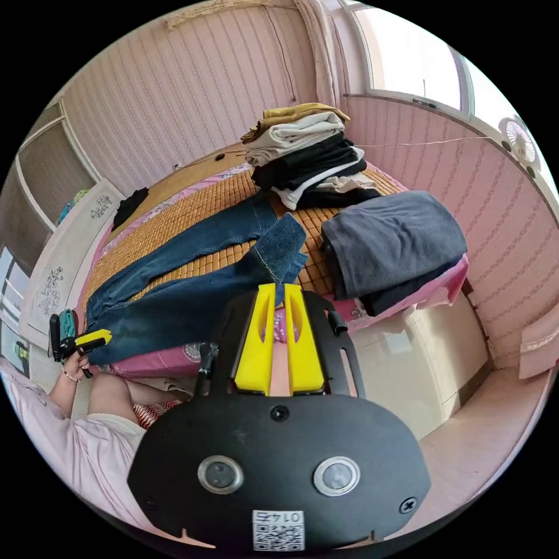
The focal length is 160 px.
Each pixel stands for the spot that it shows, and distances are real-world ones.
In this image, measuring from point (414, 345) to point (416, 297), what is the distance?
473 millimetres

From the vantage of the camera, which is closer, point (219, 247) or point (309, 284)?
point (309, 284)

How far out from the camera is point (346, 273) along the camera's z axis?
249 millimetres

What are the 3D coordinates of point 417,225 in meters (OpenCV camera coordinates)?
(0.256, -0.113, 0.228)

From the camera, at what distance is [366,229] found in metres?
0.25

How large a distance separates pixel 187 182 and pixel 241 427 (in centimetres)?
126.2

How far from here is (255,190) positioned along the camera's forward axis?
0.56 metres

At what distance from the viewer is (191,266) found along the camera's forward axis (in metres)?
0.43

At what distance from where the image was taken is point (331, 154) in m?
0.36

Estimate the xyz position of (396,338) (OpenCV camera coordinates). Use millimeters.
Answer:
(562, 253, 648)

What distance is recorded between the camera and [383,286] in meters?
0.23

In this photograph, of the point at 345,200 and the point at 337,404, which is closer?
the point at 337,404

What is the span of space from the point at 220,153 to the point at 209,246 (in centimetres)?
118.9

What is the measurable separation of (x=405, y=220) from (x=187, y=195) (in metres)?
0.97

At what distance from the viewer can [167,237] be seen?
0.57m

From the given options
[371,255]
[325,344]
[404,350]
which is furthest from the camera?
[404,350]

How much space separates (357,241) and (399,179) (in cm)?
120.4

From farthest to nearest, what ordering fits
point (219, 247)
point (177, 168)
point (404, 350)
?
point (177, 168), point (404, 350), point (219, 247)

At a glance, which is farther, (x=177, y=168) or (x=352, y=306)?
(x=177, y=168)

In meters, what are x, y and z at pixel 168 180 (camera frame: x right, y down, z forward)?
(-1.031, -0.973, 1.108)

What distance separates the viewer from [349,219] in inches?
11.02

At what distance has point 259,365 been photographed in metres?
0.07

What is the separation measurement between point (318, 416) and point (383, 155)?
62.05 inches
